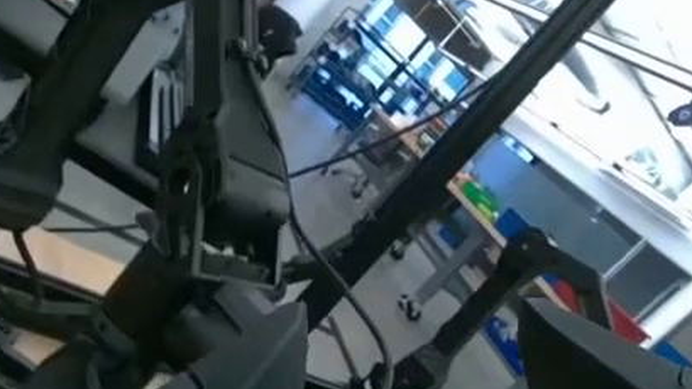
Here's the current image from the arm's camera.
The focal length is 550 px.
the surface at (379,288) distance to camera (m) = 4.0
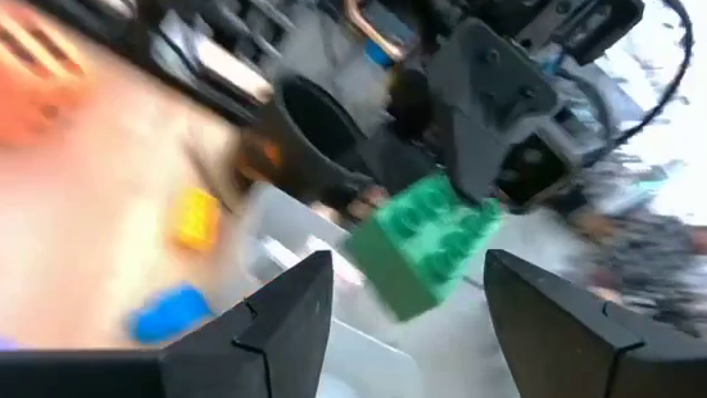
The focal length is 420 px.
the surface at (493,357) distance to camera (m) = 2.7
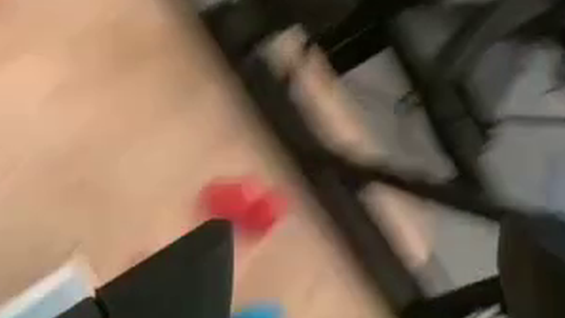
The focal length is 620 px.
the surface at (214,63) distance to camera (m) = 0.6
